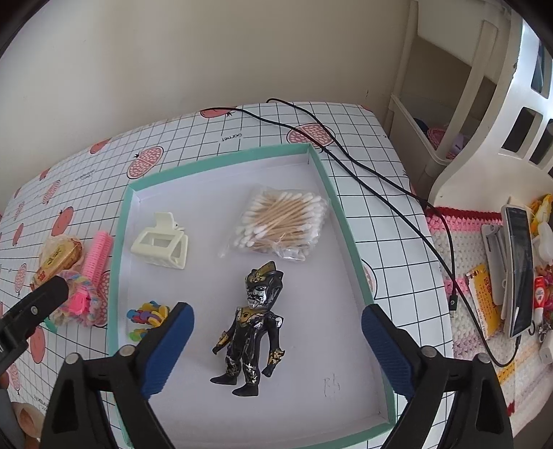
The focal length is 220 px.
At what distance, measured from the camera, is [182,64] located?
0.33 metres

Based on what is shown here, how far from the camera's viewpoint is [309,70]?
35.7 centimetres

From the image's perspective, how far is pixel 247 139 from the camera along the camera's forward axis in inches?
11.77

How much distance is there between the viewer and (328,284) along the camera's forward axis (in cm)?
18.6

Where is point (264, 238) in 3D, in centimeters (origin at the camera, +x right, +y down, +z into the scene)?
(-1.0, 1.1, 18.2)

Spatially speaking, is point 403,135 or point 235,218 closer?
point 235,218

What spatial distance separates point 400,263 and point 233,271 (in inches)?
6.41

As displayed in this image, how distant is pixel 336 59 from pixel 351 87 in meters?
0.07

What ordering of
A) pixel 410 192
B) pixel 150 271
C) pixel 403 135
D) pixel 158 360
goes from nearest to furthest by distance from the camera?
pixel 158 360 → pixel 150 271 → pixel 410 192 → pixel 403 135

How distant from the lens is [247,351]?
0.14 m

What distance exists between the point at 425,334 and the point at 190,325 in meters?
0.20

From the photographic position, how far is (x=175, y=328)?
0.267ft

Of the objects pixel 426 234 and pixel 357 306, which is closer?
pixel 357 306

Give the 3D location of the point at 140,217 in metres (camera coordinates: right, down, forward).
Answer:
(-0.168, -0.012, 0.236)

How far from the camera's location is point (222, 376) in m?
0.14

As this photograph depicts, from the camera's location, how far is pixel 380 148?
281 mm

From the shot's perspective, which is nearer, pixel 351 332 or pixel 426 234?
pixel 351 332

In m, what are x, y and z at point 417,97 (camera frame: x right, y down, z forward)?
(0.298, -0.279, 0.346)

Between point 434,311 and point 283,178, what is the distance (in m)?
0.22

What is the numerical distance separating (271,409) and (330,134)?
1.060 ft

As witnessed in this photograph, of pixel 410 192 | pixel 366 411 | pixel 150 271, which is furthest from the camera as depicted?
pixel 410 192

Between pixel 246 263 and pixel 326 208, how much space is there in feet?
0.29

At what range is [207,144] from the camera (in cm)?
30.2
